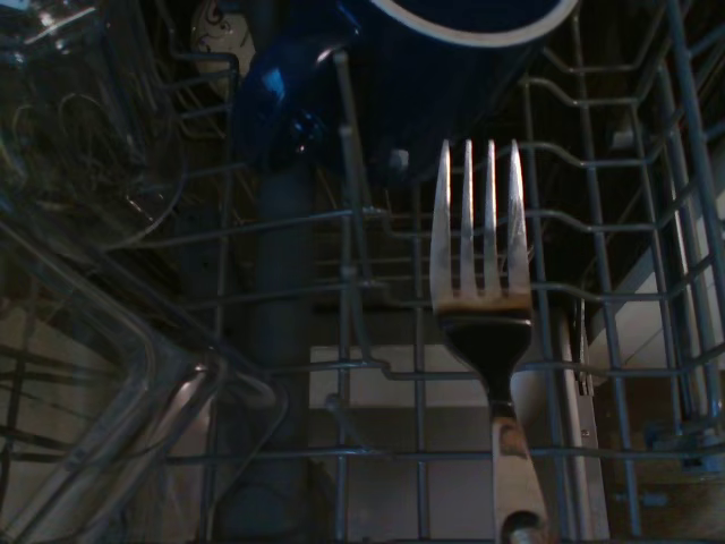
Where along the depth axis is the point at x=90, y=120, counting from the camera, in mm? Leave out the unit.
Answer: 229
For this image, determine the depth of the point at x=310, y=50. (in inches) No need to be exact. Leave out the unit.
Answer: 8
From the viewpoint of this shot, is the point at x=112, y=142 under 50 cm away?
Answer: yes
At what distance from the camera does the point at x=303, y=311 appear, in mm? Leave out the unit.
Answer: 287
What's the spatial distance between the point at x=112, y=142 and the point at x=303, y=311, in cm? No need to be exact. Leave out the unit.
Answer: 10
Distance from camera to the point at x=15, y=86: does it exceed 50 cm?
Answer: no
